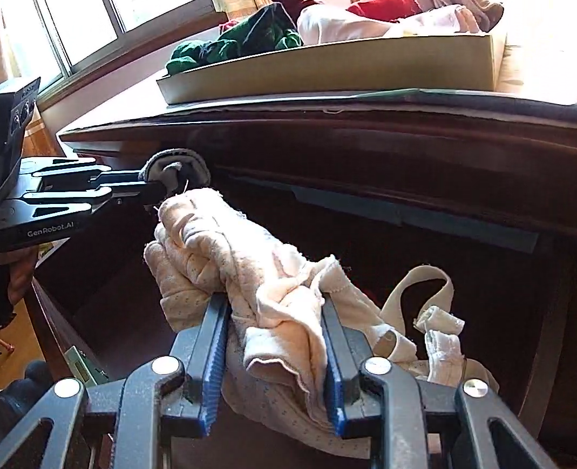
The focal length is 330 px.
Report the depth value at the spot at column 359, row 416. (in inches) Maybe 2.7 in.
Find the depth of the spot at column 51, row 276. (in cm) Its depth is about 27.7 cm.
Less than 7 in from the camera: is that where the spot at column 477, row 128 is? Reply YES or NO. YES
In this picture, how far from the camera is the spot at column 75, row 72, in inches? Maybe 62.9 in.
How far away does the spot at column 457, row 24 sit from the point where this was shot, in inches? Close to 5.5 in.
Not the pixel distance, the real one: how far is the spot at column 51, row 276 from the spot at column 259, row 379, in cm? ~29.7 cm
